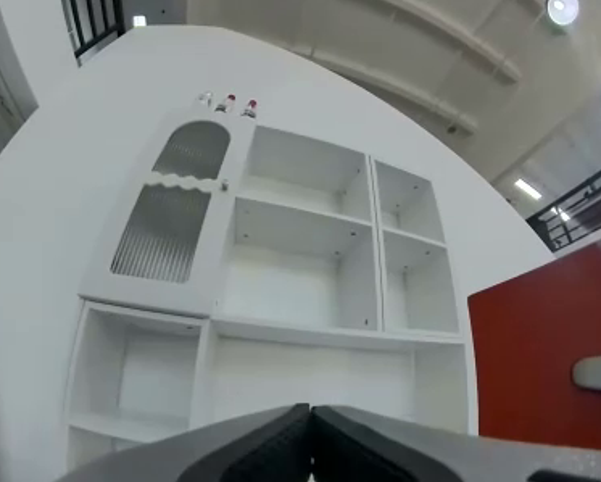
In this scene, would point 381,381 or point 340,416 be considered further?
point 381,381

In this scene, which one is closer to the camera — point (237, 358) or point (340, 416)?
point (340, 416)

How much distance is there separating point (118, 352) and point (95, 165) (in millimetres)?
765

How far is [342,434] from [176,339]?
70.0 cm

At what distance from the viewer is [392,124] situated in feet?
5.320

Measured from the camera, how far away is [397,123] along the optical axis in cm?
166.1

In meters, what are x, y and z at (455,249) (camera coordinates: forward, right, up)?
(1.147, 0.802, -0.018)

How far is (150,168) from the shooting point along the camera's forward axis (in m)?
0.608

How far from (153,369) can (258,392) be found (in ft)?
1.012

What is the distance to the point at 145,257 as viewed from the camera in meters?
0.493

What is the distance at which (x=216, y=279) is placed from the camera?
0.498 metres

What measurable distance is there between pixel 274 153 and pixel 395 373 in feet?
2.965

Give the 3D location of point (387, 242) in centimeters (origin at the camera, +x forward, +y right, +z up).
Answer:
(76.7, 28.0, 0.0)

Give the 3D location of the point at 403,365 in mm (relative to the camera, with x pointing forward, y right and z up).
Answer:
(757, 373, -437)

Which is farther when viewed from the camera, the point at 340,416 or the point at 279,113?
the point at 279,113

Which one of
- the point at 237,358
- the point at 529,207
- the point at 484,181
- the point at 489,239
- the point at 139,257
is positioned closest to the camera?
the point at 139,257

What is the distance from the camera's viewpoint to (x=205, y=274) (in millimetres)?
497

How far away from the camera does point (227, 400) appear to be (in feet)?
1.912

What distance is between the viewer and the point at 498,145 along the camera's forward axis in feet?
14.671

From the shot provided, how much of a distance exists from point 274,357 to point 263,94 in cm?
141.8

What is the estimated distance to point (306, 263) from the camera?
0.865m

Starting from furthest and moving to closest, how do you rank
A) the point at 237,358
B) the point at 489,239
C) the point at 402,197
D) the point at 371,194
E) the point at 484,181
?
the point at 484,181, the point at 489,239, the point at 402,197, the point at 371,194, the point at 237,358

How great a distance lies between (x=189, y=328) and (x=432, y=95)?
6126 mm
